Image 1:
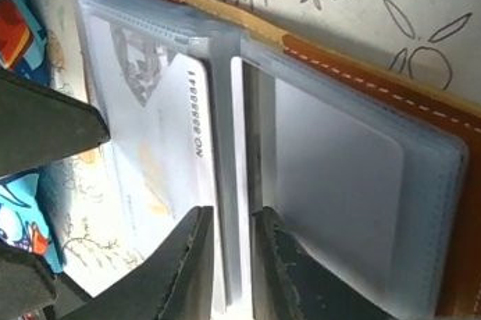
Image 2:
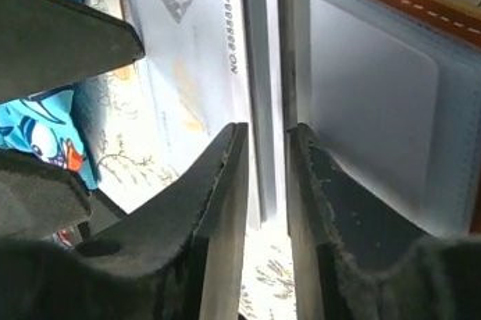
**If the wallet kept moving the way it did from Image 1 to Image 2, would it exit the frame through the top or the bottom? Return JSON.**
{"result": "the top"}

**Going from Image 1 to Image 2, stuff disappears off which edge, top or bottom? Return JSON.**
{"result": "top"}

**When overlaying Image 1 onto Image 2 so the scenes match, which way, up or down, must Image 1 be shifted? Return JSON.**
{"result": "up"}

